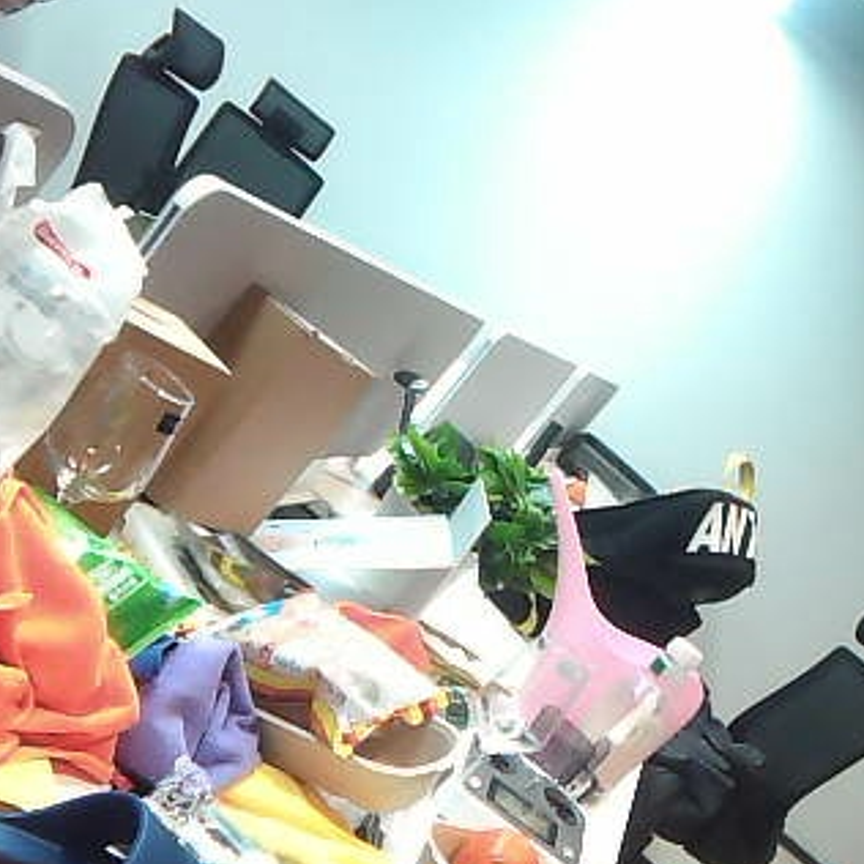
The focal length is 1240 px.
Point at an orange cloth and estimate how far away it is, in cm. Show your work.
Position in the image: (28, 679)
Endpoints: (16, 754), (20, 484)
Size in the image = sqrt((20 - 16)^2 + (754 - 484)^2) = 270 px
Real size ≈ 17.2 cm
Distance from the camera = focal length * real size / size in the image = 1240 * 17.2 / 270 = 79.0 cm
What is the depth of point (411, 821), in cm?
108.1
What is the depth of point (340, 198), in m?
5.02
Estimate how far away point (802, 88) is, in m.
4.91
